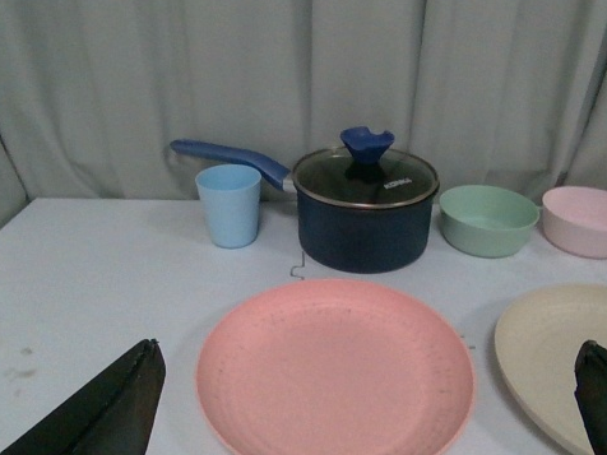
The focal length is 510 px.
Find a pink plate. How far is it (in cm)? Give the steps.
Pixel: (336, 380)
Endpoints: (197, 385), (473, 385)
Span in pixels = 473 − 197 = 276 px
Real span ≈ 22.4 cm
Distance from the camera = focal length × real span ÷ span in pixels = 510 × 22.4 ÷ 276 = 41.4 cm
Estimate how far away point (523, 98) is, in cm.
62.3
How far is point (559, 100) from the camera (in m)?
0.62
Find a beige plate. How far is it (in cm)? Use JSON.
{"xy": [587, 320], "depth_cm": 48.7}
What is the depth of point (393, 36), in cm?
57.1
